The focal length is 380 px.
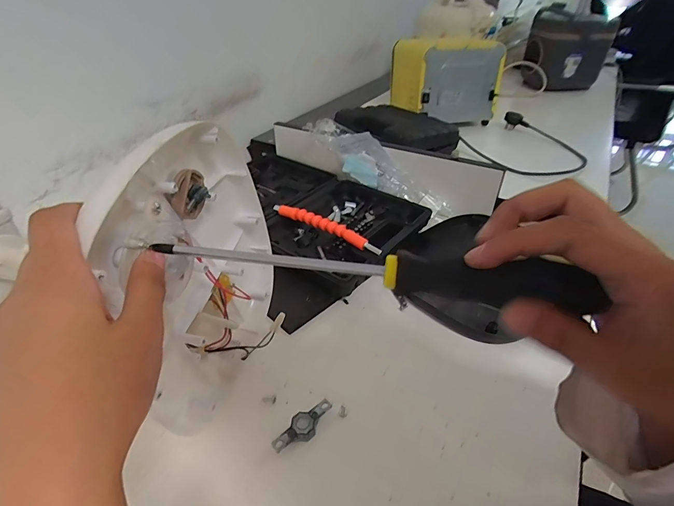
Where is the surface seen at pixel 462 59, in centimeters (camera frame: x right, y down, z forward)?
(26.2, -40.4, 78.6)

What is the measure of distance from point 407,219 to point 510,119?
47.9cm

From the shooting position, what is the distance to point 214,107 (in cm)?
75.1

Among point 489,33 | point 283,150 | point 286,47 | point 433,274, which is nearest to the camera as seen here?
point 433,274

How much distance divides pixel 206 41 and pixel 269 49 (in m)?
0.605

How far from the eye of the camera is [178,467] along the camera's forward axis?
0.939 ft

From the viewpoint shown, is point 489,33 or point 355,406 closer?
point 355,406

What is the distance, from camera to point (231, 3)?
1.125 m

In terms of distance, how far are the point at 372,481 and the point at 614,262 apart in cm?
23.4

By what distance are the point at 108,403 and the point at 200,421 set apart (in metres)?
0.207

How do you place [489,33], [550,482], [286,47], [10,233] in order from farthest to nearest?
[286,47] > [489,33] > [10,233] > [550,482]

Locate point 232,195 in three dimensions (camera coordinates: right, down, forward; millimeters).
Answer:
(-96, -52, 345)

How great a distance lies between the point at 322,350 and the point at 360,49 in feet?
3.516

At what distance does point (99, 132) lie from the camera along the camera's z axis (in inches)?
23.14

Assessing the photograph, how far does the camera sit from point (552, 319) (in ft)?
0.538

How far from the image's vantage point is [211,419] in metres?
0.319

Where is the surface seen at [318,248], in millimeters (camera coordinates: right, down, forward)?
(-23, -6, 469)

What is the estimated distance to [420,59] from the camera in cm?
78.7

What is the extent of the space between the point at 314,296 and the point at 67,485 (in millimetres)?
333

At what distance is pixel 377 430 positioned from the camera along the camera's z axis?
32.0 centimetres

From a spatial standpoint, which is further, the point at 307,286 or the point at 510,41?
the point at 510,41

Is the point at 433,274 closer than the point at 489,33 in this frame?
Yes

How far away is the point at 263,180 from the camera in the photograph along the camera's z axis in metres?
0.653
